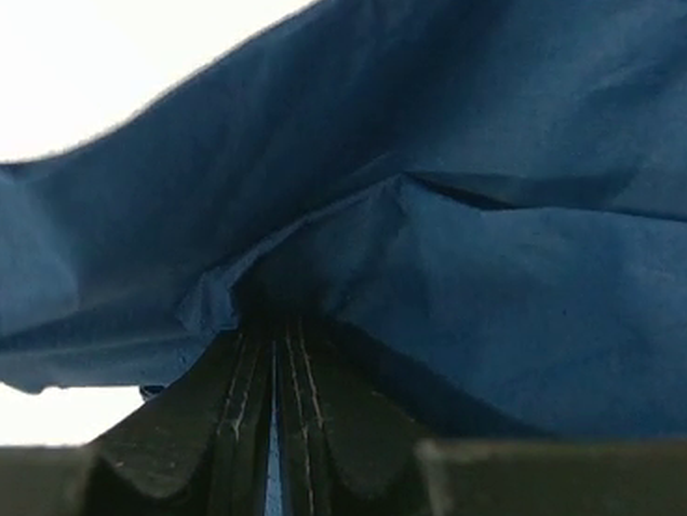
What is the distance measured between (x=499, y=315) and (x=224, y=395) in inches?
1.70

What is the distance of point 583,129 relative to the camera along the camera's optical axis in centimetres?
10.2

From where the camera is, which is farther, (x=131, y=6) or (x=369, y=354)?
(x=131, y=6)

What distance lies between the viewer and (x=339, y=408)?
92mm

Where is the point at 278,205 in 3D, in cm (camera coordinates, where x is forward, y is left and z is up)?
(12.7, 1.1, 0.9)

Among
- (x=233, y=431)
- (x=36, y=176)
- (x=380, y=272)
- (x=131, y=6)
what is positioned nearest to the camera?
(x=233, y=431)

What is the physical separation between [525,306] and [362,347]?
0.03 meters

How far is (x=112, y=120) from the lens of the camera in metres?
0.22

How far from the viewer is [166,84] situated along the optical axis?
19.3 centimetres

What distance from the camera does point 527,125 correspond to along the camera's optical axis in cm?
10.8

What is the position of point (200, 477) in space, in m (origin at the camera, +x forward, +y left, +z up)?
(0.065, 0.013, -0.019)

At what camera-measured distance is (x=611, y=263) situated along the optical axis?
0.328 feet

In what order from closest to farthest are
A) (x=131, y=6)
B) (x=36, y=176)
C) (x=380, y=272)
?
1. (x=36, y=176)
2. (x=380, y=272)
3. (x=131, y=6)

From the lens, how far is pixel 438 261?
11.9 centimetres

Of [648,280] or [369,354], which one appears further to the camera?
[369,354]

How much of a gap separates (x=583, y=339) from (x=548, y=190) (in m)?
0.02

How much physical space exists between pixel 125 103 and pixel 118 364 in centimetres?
10.0

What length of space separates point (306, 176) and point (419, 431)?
0.173 ft

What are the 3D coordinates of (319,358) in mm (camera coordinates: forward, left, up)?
(112, 4, -15)

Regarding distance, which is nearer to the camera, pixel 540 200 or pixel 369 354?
pixel 540 200

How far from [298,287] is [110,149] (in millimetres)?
45

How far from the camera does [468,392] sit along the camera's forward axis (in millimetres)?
117

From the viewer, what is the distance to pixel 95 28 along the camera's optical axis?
0.22 meters
